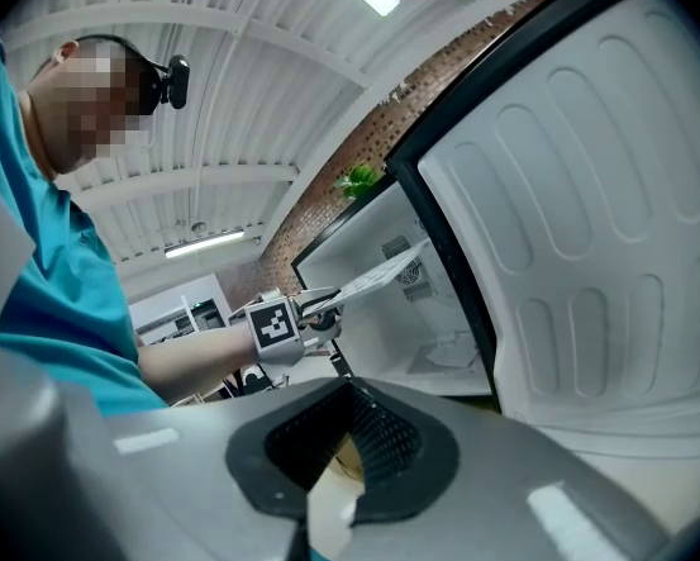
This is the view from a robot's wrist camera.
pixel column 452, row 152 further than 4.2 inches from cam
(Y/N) Y
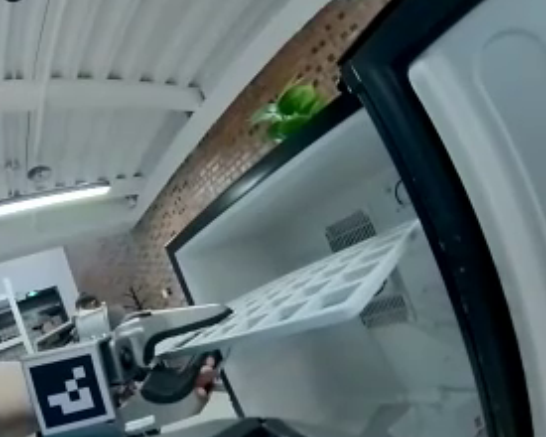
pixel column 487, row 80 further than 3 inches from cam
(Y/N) Y
